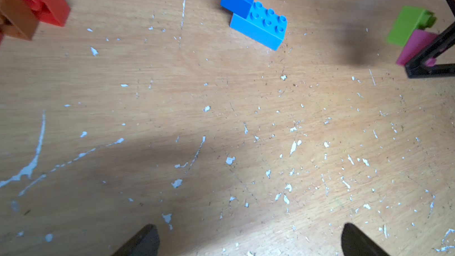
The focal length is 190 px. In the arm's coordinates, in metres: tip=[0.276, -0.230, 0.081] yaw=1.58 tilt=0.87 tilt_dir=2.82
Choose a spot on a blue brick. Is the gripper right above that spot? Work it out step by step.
Blue brick: at (264, 25)
Spot straight below the gripper: (214, 218)
Error right in the image ≈ 0.042 m
Error up in the image ≈ 0.188 m
Image right, in the arm's axes = (cos(yaw), sin(yaw)) = (cos(1.58), sin(1.58)) = (-0.009, 1.000)
Image up, in the arm's axes = (-sin(yaw), cos(yaw)) = (-1.000, -0.009)
Move = error right · image right + error up · image up = 0.042 · (-0.009, 1.000) + 0.188 · (-1.000, -0.009) = (-0.188, 0.040) m
Goal = tip + move = (0.276, -0.230) + (-0.188, 0.040) = (0.088, -0.190) m
Distance to move = √((-0.188)² + 0.040²) = 0.192 m
Lined up (within 0.02 m)? 0.192 ≥ 0.02, so no
